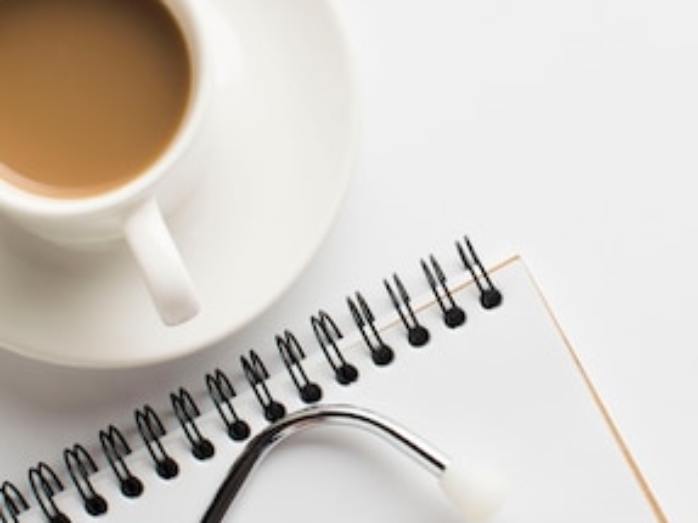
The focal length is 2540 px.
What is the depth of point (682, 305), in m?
0.548
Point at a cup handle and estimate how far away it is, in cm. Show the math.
Pixel: (161, 263)
Endpoints: (139, 207), (183, 322)
Apparent size = √((183 - 139)² + (322 - 207)²) = 123 px
True size ≈ 2.4 cm
Distance from the camera = focal length · true size / apparent size = 2540 · 2.4 / 123 = 49.6 cm
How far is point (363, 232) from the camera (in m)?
0.547
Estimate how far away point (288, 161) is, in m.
0.530
